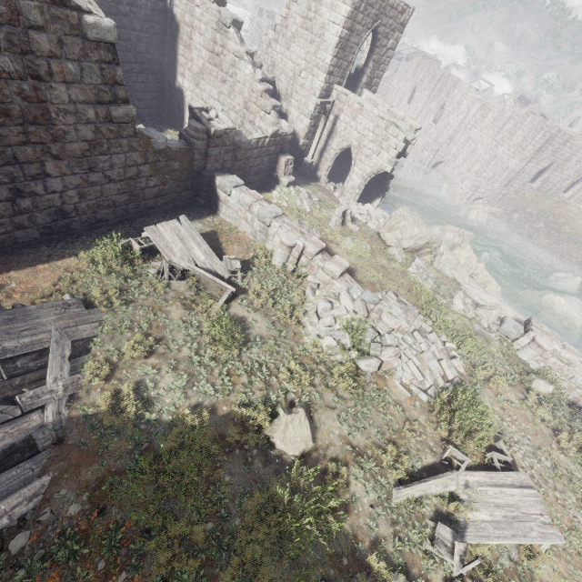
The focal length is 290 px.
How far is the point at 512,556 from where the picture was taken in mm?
6445

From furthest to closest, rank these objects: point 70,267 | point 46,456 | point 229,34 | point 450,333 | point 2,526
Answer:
1. point 229,34
2. point 450,333
3. point 70,267
4. point 46,456
5. point 2,526

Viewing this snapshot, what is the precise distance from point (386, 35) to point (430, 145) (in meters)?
25.8

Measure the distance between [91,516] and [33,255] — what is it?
24.5ft

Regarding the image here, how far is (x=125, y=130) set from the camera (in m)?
8.90

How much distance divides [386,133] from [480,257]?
15595mm

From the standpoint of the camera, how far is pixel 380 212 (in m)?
18.9

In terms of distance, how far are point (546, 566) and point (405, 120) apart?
20941mm

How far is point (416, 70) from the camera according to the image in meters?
46.9

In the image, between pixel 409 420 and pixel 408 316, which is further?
pixel 408 316

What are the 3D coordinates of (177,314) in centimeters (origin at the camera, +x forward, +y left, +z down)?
(864, 336, 69)

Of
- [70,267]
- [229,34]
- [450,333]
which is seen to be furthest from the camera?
[229,34]

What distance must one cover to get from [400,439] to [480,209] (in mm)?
33140

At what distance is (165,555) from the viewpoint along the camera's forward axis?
16.0 feet

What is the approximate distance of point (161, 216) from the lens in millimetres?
11797

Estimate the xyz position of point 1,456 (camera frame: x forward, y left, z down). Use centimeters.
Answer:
(511, 509, 290)

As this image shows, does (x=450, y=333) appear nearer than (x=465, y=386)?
No

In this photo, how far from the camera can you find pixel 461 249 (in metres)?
18.9

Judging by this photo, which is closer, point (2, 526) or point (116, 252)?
point (2, 526)

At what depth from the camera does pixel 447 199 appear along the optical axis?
35.6 m

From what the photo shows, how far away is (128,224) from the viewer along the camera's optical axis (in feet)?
35.3

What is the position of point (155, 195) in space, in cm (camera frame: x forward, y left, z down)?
(1129, 524, -372)

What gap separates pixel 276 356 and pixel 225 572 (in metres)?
4.59
